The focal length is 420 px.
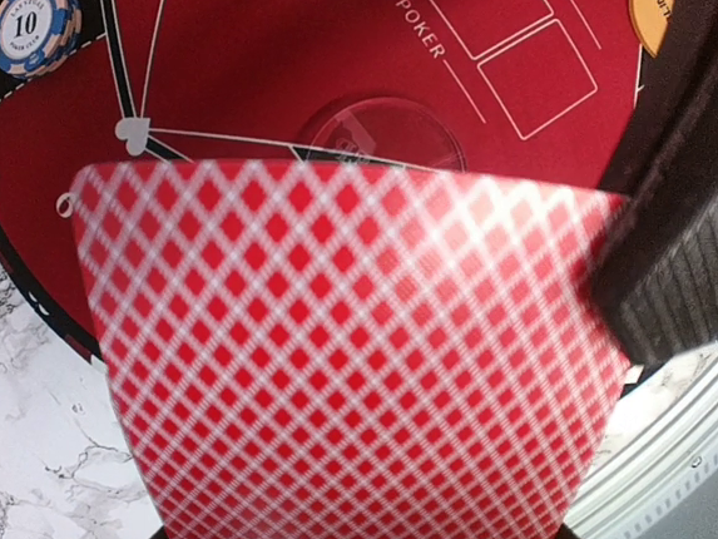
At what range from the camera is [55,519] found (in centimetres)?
19.9

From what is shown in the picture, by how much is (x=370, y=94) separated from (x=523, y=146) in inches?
2.52

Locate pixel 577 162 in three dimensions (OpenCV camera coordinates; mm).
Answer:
(92, -46, 159)

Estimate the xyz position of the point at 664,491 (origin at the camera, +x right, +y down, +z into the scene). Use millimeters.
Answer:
(236, 169, 235)

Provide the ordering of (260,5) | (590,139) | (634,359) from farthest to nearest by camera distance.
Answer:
(590,139)
(260,5)
(634,359)

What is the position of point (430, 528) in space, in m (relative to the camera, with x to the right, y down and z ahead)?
(0.010, 0.037, 0.052)

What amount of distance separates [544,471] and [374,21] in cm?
15.1

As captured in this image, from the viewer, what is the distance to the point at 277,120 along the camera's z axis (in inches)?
5.80

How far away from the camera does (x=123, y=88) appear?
0.138m

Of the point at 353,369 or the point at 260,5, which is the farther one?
the point at 260,5

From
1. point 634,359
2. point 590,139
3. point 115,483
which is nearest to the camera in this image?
point 634,359

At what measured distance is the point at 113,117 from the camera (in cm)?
14.1

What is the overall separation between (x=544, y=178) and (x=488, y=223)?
0.141m

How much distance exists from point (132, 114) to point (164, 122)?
0.58 inches

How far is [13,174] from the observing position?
14.1 centimetres

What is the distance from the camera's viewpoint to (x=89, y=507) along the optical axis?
0.196 meters

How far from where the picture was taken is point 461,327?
0.042 m

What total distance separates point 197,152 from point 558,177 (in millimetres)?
145

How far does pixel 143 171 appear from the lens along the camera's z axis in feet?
0.118

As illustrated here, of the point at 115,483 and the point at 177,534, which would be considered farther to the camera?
the point at 115,483

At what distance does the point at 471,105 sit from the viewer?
151mm

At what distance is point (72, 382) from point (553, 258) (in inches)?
8.54

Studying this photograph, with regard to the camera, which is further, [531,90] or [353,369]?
[531,90]
